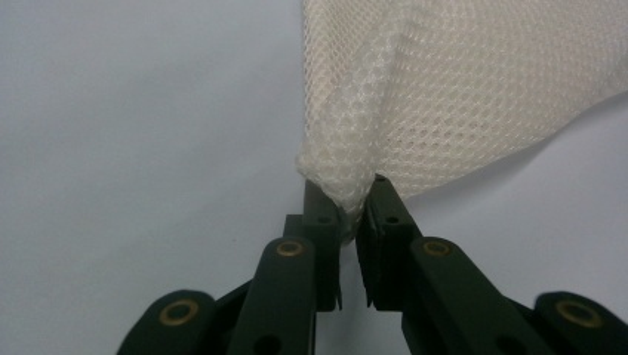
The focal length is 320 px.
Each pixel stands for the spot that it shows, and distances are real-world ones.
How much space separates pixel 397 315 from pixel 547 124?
10.9 centimetres

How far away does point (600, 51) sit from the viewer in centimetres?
16.6

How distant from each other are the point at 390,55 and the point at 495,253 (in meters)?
0.09

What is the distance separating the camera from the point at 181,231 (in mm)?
116

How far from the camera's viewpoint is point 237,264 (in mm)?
115

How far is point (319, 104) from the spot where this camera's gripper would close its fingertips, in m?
0.04

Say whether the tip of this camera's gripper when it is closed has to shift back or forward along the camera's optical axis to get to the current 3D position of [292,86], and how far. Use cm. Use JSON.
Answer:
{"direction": "forward", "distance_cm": 2.8}

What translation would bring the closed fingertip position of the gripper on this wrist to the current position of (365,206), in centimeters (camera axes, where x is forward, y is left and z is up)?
(-2.3, -0.5, -0.1)

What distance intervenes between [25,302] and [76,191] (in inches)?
1.50

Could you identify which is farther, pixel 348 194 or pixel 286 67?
pixel 286 67

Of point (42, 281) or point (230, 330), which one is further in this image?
point (42, 281)

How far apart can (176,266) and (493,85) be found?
0.14 m

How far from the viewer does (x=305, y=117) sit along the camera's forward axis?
0.14m

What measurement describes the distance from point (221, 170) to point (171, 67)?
5.3cm

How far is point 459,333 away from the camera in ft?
0.16

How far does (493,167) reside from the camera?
14.2 centimetres

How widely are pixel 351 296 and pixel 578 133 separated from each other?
0.14m

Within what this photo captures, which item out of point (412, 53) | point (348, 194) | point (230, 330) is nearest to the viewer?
point (230, 330)

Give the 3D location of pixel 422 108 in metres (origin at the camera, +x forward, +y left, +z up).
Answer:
(0.119, -0.040, 0.026)

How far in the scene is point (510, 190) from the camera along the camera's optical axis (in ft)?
0.47

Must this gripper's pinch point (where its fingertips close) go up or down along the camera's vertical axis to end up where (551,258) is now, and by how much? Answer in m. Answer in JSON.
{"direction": "down", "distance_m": 0.027}

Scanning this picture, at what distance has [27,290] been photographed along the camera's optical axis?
10.4cm

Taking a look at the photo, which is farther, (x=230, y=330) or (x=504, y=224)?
(x=504, y=224)

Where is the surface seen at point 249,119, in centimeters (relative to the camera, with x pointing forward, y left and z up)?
(13.6, 2.7, 2.5)

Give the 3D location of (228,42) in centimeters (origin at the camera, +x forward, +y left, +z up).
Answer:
(14.7, 3.9, 6.3)

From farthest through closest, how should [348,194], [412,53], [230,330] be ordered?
[412,53] → [348,194] → [230,330]

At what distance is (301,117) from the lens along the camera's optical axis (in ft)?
0.45
